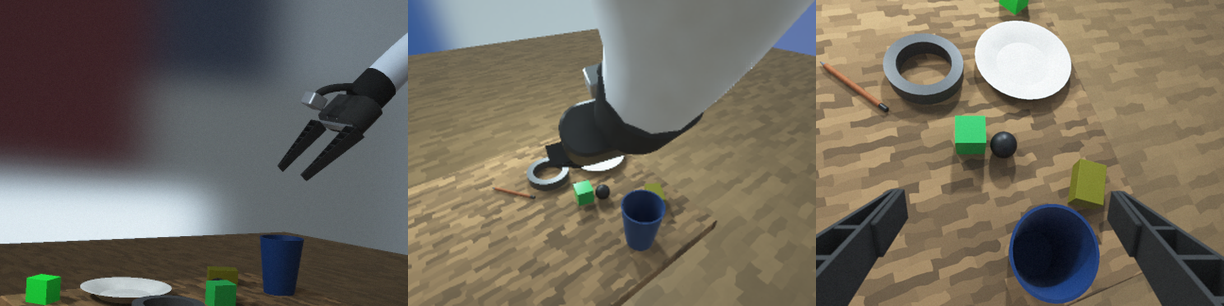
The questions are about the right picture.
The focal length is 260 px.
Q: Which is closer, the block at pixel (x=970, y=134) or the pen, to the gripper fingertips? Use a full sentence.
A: Between the pen and the block at pixel (x=970, y=134), the end-of-arm tool is nearest to the block.
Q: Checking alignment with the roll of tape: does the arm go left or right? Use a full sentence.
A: The side of the gripper that the roll of tape is on is the left.
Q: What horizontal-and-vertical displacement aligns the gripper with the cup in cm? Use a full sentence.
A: Aiming the tool tip at the cup without moving forward requires 5.1 centimeters to the right and 16.3 centimeters down.
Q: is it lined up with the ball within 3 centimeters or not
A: no
